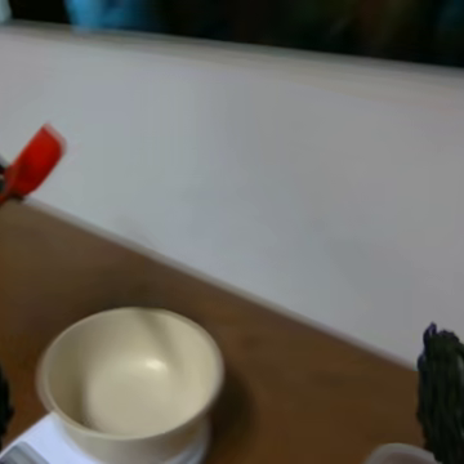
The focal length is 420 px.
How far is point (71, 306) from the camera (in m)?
0.630
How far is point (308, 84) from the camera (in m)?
0.542
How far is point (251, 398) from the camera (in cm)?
49.5
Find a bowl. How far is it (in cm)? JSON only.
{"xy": [130, 371], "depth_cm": 46.1}
